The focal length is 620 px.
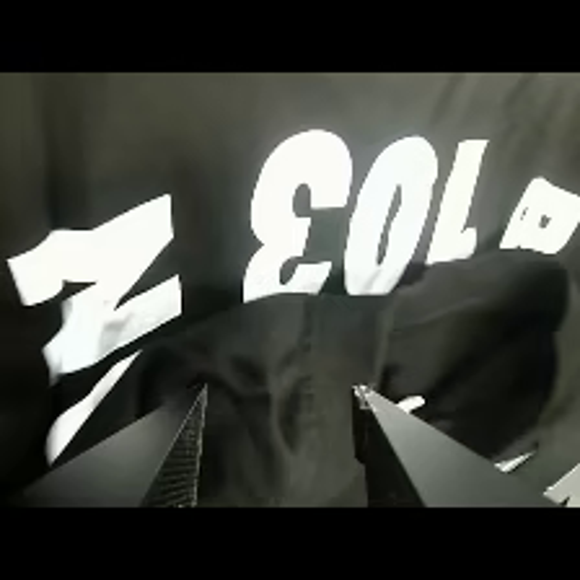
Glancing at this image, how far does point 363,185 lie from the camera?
294 mm

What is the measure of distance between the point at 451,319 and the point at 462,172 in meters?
0.088

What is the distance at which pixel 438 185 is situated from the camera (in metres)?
0.326

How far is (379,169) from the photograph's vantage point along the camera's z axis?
0.295m

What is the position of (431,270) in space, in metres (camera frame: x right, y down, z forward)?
(0.090, -0.016, 0.348)

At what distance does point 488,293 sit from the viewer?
1.240 feet

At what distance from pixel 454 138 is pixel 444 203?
35 mm

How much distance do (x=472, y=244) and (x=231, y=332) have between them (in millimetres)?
173

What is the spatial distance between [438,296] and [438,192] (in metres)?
0.062

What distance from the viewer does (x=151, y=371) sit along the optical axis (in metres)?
0.260

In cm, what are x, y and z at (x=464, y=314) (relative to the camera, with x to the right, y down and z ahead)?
(11.6, 0.9, 37.1)

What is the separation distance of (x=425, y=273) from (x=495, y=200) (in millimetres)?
64

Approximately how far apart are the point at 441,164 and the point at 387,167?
4.0cm

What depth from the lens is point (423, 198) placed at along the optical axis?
1.060 feet

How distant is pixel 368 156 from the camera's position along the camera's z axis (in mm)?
288

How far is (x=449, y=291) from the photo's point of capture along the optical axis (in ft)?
1.182

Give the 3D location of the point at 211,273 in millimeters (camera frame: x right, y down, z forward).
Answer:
(-25, -11, 265)

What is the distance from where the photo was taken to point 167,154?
0.229 m
